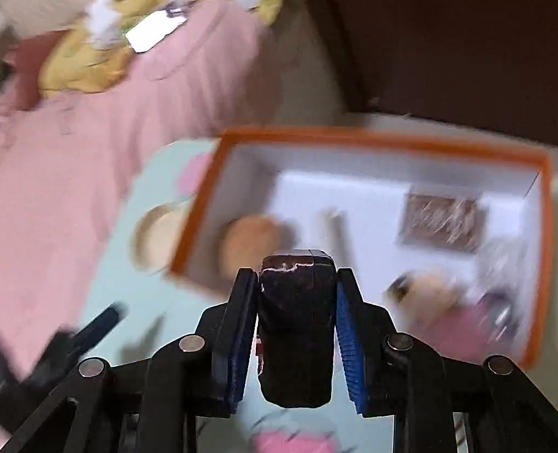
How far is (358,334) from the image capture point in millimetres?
81

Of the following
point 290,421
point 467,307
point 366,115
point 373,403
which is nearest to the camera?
point 373,403

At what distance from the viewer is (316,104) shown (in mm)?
891

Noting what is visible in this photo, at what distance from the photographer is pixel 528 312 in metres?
0.152

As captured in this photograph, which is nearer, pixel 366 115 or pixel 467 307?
pixel 467 307

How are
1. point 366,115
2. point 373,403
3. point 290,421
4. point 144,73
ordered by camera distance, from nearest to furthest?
1. point 373,403
2. point 290,421
3. point 144,73
4. point 366,115

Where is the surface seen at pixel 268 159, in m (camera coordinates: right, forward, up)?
(-0.009, 0.281, 0.057)

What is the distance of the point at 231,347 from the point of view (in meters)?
0.079

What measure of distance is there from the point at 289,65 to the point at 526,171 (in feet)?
2.175

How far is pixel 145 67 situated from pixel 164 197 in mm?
540

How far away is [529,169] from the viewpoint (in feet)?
0.551

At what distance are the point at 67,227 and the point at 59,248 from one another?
4.8 cm

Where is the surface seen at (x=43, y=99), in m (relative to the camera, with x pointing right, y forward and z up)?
(-0.978, 1.061, 0.492)

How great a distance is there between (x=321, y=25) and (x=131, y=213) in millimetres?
660

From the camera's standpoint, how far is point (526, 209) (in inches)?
7.53

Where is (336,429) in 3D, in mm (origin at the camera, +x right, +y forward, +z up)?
(40, 210, -149)

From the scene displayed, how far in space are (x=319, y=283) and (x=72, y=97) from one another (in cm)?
113.3

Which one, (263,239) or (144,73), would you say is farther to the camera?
(144,73)

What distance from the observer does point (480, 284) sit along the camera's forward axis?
204 millimetres

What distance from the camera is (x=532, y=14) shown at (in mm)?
421

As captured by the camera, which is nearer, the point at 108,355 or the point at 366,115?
the point at 108,355

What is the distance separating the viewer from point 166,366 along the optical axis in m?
0.069

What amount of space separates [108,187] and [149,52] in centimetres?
41.8
